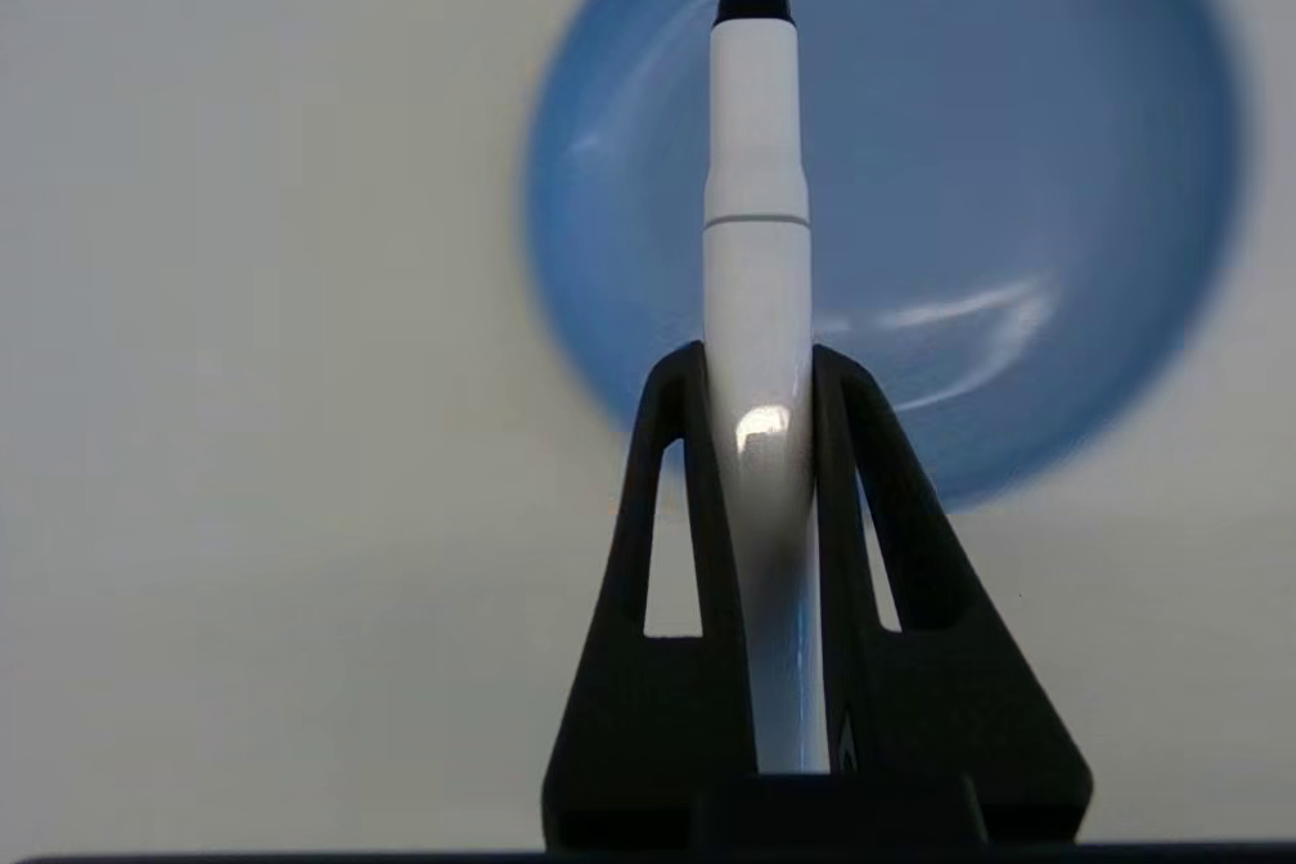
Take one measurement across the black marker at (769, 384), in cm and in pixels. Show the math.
Physical size ≈ 1.3 cm
Edge pixels: (709, 386), (810, 383)
Apparent size = √((810 - 709)² + (386 - 383)²) = 101 px
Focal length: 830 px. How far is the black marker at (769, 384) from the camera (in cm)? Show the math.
Depth = focal length × physical size / apparent size = 830 × 1.3 / 101 = 10.7 cm
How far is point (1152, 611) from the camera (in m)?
0.223
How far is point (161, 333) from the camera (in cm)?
32.2
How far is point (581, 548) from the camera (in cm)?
26.8
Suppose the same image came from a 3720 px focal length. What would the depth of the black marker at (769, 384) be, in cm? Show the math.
Depth = focal length × physical size / apparent size = 3720 × 1.3 / 101 = 47.9 cm
